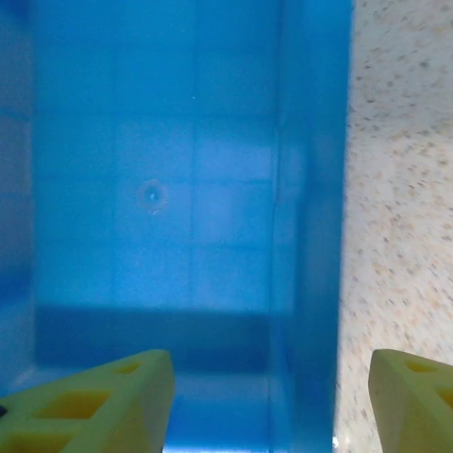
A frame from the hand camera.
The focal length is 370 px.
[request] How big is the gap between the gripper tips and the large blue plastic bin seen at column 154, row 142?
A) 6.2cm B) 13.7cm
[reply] B) 13.7cm
